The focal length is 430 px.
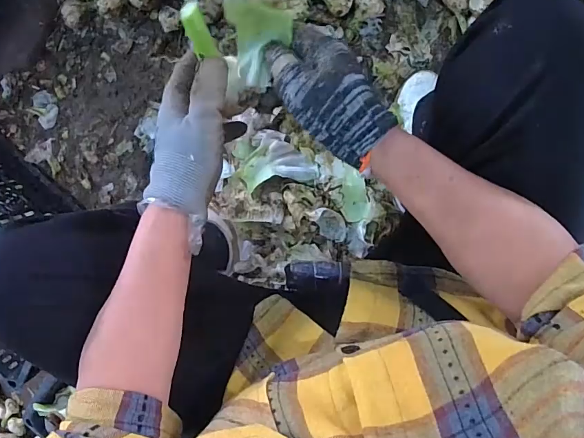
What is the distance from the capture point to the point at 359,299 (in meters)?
0.35

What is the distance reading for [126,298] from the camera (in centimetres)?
29.1

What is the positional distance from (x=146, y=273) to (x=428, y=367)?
203 millimetres

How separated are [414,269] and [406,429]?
19.0 centimetres

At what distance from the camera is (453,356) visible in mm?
227

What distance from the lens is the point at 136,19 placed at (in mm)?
686

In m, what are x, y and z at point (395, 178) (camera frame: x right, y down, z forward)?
(0.073, -0.028, 0.293)

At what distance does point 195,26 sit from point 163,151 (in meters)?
0.10

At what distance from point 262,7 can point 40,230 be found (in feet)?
0.82

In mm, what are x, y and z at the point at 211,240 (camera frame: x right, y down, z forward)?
(-110, 30, 578)

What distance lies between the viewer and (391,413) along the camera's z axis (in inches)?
8.64

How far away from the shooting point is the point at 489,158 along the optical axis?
0.30 metres

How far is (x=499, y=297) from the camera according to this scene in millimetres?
299

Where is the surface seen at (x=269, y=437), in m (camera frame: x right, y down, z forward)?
(-0.011, 0.126, 0.222)

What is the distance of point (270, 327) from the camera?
0.39 meters

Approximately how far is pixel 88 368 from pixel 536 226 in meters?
0.35

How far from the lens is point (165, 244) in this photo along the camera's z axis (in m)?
0.30
